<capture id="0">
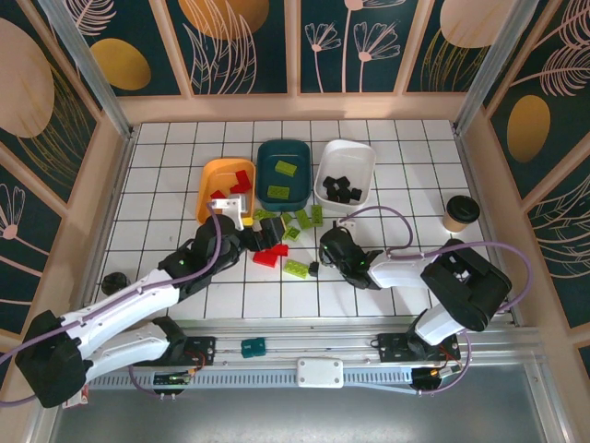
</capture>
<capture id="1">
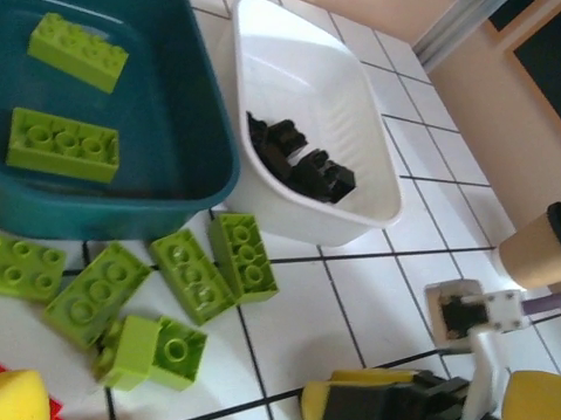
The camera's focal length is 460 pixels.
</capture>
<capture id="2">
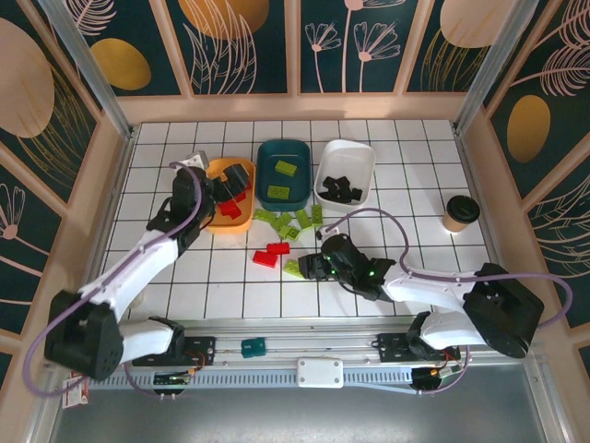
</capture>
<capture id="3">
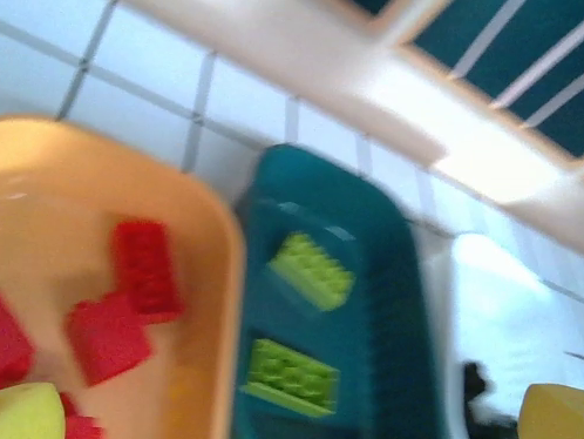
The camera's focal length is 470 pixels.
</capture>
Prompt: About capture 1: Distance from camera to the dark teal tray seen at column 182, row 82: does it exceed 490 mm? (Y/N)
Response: N

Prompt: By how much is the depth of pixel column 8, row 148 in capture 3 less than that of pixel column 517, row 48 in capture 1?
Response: 493 mm

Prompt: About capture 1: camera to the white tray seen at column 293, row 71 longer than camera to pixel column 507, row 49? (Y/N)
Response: N

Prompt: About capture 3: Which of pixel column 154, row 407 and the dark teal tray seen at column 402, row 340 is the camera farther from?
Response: The dark teal tray seen at column 402, row 340

